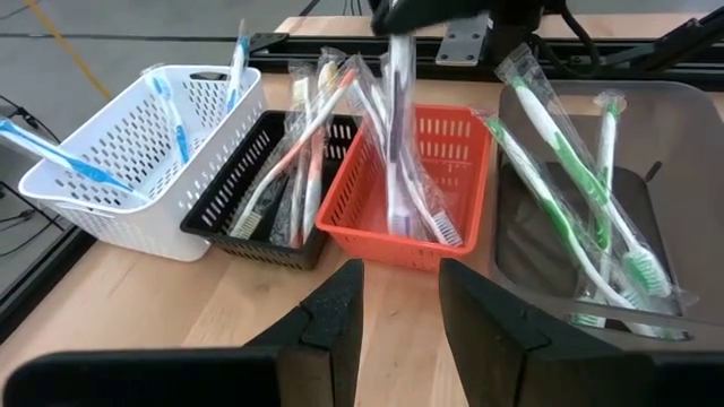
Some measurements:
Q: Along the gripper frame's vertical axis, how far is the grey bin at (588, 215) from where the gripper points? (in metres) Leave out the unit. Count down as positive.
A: 0.037
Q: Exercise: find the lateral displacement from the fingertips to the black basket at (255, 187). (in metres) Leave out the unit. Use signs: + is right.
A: -0.109
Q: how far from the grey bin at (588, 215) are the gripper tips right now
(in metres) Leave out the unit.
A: 0.205
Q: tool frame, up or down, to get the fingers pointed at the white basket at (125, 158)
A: down
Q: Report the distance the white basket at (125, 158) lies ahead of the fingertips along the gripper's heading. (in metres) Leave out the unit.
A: 0.275
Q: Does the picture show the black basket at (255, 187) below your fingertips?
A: no
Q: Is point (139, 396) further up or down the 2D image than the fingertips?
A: down
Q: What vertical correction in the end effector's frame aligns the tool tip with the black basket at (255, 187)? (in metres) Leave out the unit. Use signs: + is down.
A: 0.040
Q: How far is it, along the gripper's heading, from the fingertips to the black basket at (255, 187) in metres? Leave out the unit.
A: 0.218
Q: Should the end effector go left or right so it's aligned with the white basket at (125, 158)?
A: left
